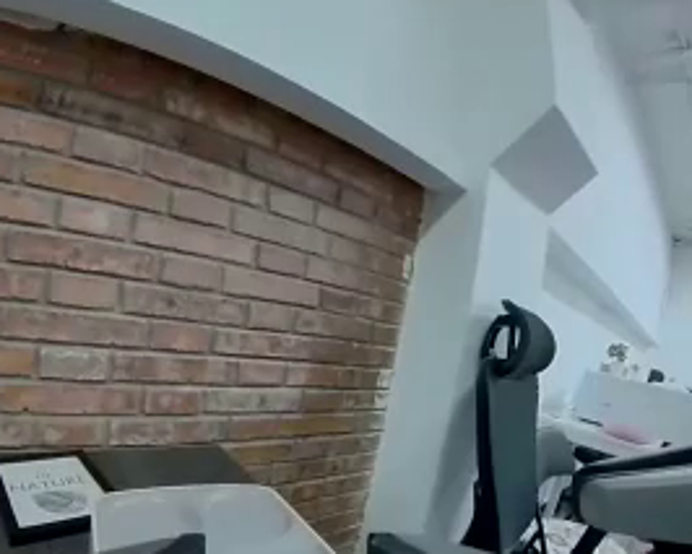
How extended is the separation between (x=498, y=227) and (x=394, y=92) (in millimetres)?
422

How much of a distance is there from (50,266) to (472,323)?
2.838 feet

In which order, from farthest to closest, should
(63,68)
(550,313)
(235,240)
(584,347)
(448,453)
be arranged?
1. (584,347)
2. (550,313)
3. (448,453)
4. (235,240)
5. (63,68)

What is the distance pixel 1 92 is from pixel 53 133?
102 mm

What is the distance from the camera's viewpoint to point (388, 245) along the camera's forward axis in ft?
3.268

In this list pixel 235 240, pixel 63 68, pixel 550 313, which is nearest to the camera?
pixel 63 68

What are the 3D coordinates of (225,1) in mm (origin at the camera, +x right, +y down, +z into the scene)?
(-166, -425, 536)

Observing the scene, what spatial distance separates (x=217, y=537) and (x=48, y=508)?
23.9 cm

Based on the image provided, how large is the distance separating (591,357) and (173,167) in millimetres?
2746

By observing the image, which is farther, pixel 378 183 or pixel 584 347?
pixel 584 347

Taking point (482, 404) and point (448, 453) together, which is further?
point (448, 453)

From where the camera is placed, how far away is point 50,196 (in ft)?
1.610

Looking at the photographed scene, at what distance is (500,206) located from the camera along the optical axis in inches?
39.42

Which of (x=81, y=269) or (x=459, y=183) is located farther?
(x=459, y=183)

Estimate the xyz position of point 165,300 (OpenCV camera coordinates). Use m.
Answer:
(-0.303, 0.033, 0.618)

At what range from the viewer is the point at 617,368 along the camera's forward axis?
1.774 meters

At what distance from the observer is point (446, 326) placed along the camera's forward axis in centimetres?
95.6

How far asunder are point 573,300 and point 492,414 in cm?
165.2

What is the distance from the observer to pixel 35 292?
47.5cm

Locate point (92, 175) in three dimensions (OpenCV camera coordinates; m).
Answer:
(-0.381, -0.171, 0.533)

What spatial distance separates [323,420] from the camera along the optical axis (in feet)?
2.858

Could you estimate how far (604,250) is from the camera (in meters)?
1.878

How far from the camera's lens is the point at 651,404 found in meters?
1.524
